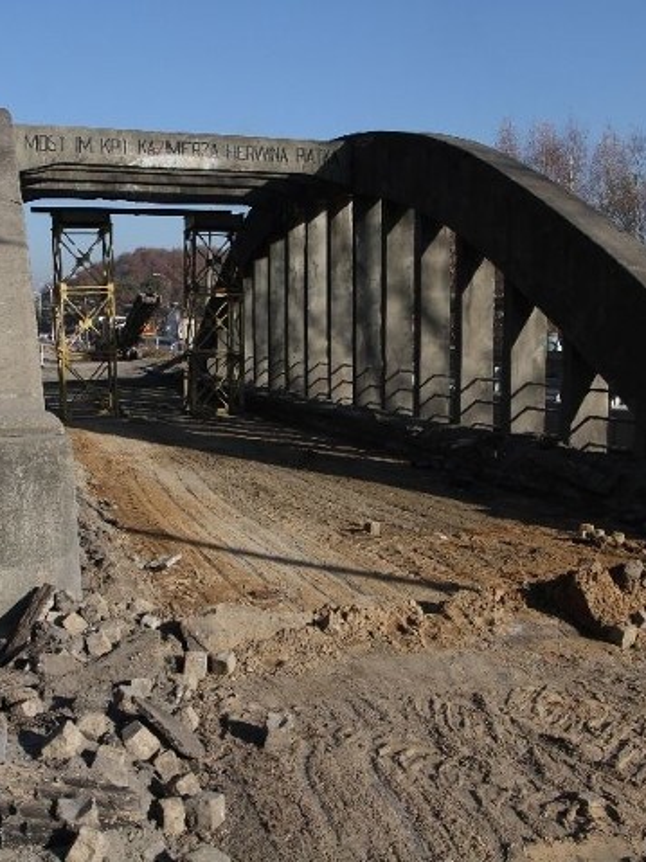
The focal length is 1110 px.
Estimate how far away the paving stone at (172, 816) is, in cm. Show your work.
Opposite edges: (172, 796), (172, 836)
Physical size: about 18.0 cm
Apparent size = 836 - 796 = 40 px
Depth = focal length * physical size / apparent size = 1110 * 18.0 / 40 = 499.5 cm
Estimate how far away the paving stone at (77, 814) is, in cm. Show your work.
Opposite edges: (54, 812), (98, 812)
Physical size: about 18.4 cm
Apparent size = 98 - 54 = 44 px
Depth = focal length * physical size / apparent size = 1110 * 18.4 / 44 = 464.2 cm
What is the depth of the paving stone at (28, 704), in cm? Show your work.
Opposite edges: (9, 705), (47, 705)
Physical size: about 21.1 cm
Apparent size = 47 - 9 = 38 px
Depth = focal length * physical size / apparent size = 1110 * 21.1 / 38 = 616.3 cm
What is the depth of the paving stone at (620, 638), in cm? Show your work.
Opposite edges: (604, 636), (638, 636)
Physical size: about 25.0 cm
Apparent size = 638 - 604 = 34 px
Depth = focal length * physical size / apparent size = 1110 * 25.0 / 34 = 816.2 cm
